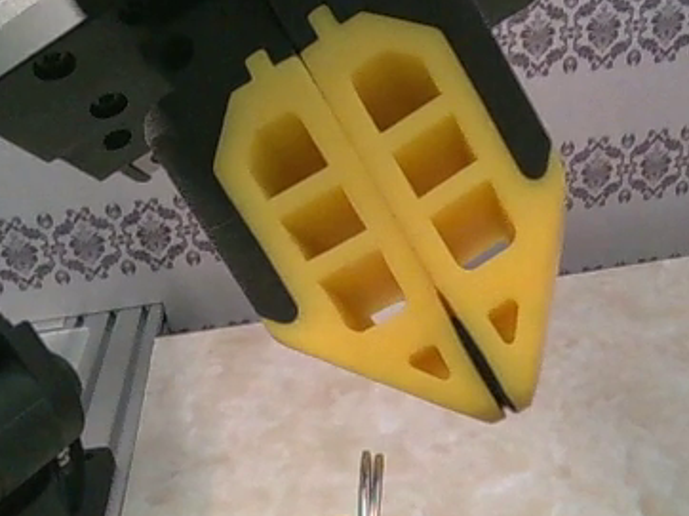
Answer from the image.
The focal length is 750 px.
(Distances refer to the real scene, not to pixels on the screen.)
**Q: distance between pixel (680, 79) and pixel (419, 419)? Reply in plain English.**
Somewhere around 41.4 cm.

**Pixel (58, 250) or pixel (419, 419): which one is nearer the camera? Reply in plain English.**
It's pixel (419, 419).

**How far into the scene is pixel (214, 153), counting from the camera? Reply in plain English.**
Around 11.4 cm.

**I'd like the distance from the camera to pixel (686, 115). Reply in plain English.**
Around 69.6 cm.

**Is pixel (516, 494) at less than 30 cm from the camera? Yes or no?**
No

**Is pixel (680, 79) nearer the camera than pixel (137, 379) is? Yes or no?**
No

